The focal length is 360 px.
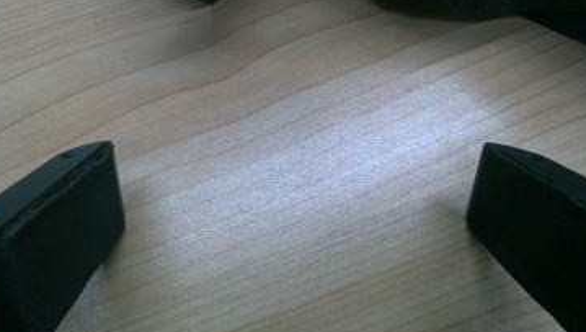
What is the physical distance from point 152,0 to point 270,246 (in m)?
0.097

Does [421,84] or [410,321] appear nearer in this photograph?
[410,321]

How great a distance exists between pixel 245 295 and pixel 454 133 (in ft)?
0.255

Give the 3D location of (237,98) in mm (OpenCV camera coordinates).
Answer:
(-18, -21, 111)

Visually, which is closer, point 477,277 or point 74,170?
point 74,170

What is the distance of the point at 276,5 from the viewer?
126 mm

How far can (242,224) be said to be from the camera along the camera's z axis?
96mm

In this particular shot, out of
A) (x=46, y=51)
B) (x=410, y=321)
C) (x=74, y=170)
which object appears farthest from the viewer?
(x=46, y=51)

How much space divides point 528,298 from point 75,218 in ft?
0.355

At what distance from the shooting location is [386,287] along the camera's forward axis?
0.093 m

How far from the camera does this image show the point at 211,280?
9.1 centimetres

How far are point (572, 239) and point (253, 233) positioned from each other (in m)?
0.067

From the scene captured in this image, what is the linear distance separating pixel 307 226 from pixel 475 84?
73 mm

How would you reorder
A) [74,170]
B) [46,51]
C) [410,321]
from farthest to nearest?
[46,51], [410,321], [74,170]

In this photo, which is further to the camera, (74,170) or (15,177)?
(15,177)

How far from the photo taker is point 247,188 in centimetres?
10.0

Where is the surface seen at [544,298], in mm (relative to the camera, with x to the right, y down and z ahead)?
(49, 26, 72)

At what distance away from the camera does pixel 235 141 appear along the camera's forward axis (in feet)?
0.345

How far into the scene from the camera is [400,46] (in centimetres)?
12.2

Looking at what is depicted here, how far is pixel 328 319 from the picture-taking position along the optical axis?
8.9 centimetres

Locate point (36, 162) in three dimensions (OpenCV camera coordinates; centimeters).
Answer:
(-7.5, -0.1, 9.9)

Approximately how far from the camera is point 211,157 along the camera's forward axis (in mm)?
103

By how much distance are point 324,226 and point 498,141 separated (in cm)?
6.1
